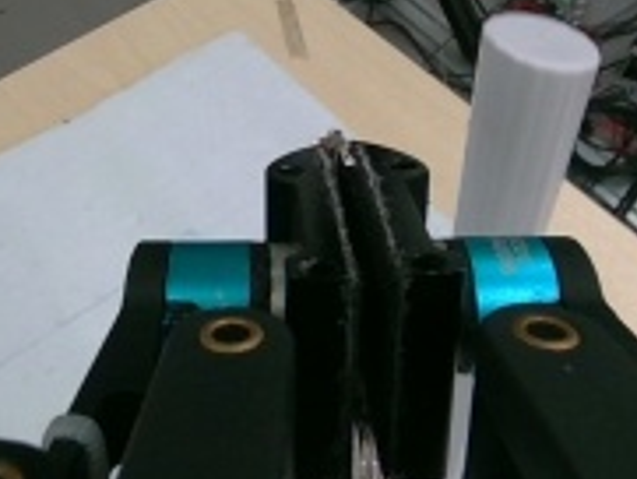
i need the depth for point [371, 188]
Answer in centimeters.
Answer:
About 10.3 cm from the camera.
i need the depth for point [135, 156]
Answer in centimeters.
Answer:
About 46.8 cm from the camera.
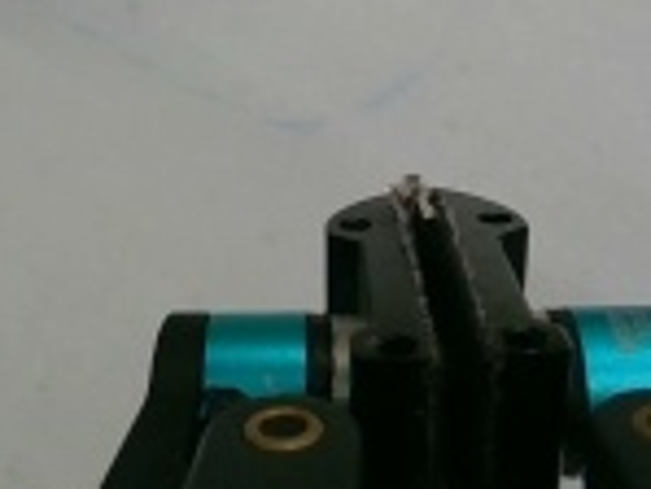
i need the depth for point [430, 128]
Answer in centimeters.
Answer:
About 22.1 cm from the camera.
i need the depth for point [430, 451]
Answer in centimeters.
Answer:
About 8.4 cm from the camera.
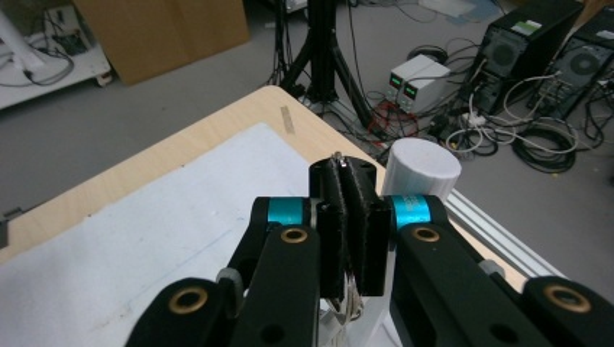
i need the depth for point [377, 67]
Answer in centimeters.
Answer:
About 170.0 cm from the camera.
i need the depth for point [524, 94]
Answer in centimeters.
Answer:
About 142.7 cm from the camera.
